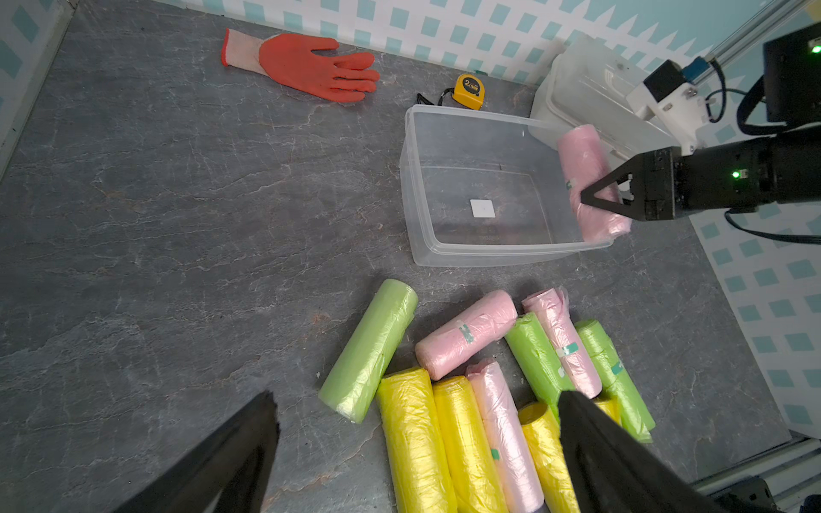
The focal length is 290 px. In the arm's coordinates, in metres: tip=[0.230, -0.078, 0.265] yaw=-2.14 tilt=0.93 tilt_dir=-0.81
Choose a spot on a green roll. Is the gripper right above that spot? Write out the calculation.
Green roll: pixel (349, 387)
Spot straight below the gripper: (350, 396)
Offset right in the picture ≈ -0.001 m
Offset up in the picture ≈ 0.008 m
Picture right, in the arm's axes = (cos(yaw), sin(yaw)) = (cos(-2.14), sin(-2.14)) = (-0.539, -0.842)
Picture up, in the arm's axes = (-sin(yaw), cos(yaw)) = (0.842, -0.539)
Move = offset right · picture right + offset up · picture up = -0.001 · (-0.539, -0.842) + 0.008 · (0.842, -0.539) = (0.007, -0.003) m
New position = tip + move = (0.230, -0.078) + (0.007, -0.003) = (0.237, -0.081) m
Distance to move = √(0.007² + (-0.003)²) = 0.008 m
Lined up (within 0.02 m)? 0.008 < 0.02, so yes
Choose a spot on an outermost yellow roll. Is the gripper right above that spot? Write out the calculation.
Outermost yellow roll: pixel (423, 485)
Spot straight below the gripper: (350, 396)
Offset right in the picture ≈ 0.075 m
Offset up in the picture ≈ -0.072 m
Picture right, in the arm's axes = (cos(yaw), sin(yaw)) = (cos(-2.14), sin(-2.14)) = (-0.539, -0.842)
Picture up, in the arm's axes = (-sin(yaw), cos(yaw)) = (0.842, -0.539)
Move = offset right · picture right + offset up · picture up = 0.075 · (-0.539, -0.842) + (-0.072) · (0.842, -0.539) = (-0.101, -0.024) m
New position = tip + move = (0.230, -0.078) + (-0.101, -0.024) = (0.129, -0.102) m
Distance to move = √((-0.101)² + (-0.024)²) = 0.104 m
Lined up (within 0.02 m)? 0.104 ≥ 0.02, so no
